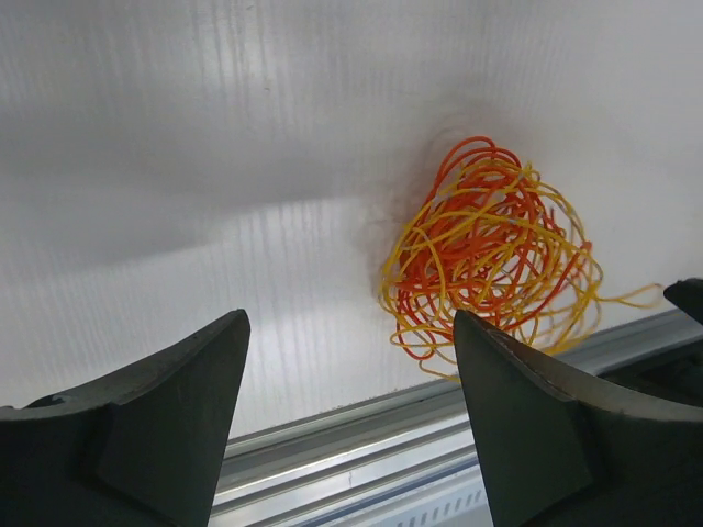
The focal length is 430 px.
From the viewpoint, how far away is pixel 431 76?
0.588 ft

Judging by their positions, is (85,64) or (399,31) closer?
(85,64)

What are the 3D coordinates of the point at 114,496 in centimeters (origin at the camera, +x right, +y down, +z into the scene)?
(-3.6, 3.5, 6.9)

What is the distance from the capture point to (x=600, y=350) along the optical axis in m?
0.342

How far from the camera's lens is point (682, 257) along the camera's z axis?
0.318 metres

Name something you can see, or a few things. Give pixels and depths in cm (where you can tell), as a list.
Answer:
- bench (220, 132): 16.1 cm
- rail (363, 450): 28.2 cm
- cables (489, 247)

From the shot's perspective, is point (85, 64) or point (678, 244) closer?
point (85, 64)

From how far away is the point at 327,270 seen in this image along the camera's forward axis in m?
0.207

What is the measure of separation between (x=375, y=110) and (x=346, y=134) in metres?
0.016

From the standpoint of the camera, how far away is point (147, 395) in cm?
7.9

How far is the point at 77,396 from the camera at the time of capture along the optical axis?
78 mm

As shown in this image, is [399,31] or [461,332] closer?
[461,332]

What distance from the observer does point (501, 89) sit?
19.4 cm

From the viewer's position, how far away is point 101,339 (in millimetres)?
183

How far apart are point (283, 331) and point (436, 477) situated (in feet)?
0.662

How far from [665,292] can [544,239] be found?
203 mm

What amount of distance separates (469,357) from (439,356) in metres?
0.142

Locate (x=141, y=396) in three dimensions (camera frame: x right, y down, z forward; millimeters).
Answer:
(-36, 21, 77)
